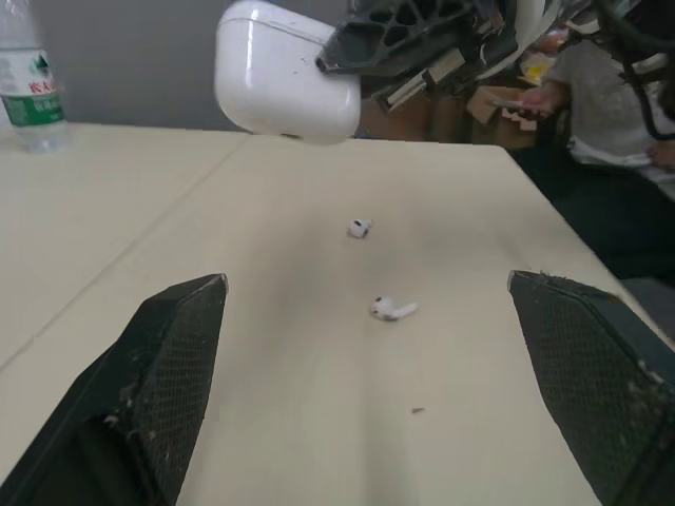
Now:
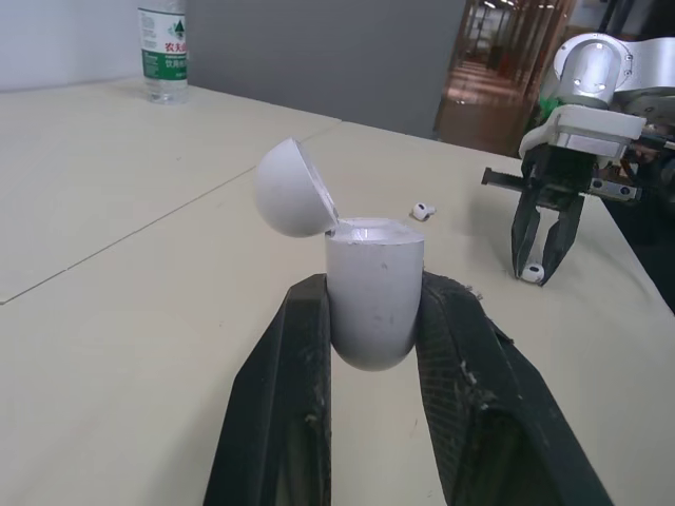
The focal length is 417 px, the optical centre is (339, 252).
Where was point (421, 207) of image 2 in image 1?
[357, 223]
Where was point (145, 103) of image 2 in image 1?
[22, 155]
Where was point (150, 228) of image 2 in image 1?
[58, 320]
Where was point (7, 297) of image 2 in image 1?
out of view
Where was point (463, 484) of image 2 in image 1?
on the gripper
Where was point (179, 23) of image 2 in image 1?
[40, 58]
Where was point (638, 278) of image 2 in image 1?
[576, 251]
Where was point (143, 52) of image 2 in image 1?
[4, 98]
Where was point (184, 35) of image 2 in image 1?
[49, 71]
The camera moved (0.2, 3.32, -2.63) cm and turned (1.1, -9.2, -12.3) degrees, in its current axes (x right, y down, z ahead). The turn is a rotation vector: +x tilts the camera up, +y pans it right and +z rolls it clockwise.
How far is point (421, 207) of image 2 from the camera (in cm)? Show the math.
In image 1: (357, 223)
Lens distortion: small
Corrected for the turn = (357, 223) rotated by (-1.1, 9.2, 12.3) degrees = (430, 242)
Parallax in y = 242 - 207 = 35 px
Pixels from centre = 242 - 252 = -10 px
Depth = (focal length * move down - pixels from centre * move ahead) / parallax = (417 * 3.32 - (-10) * (-2.63)) / 35 = (1384.44 - 26.3) / 35 = 1358.14 / 35 = 38.8 cm
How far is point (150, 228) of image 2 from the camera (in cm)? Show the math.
In image 1: (58, 320)
Lens distortion: small
Corrected for the turn = (58, 320) rotated by (-1.1, 9.2, 12.3) degrees = (138, 272)
Parallax in y = 272 - 228 = 44 px
Pixels from centre = 272 - 252 = 20 px
Depth = (focal length * move down - pixels from centre * move ahead) / parallax = (417 * 3.32 - 20 * (-2.63)) / 44 = (1384.44 - (-52.6)) / 44 = 1437.04 / 44 = 32.7 cm
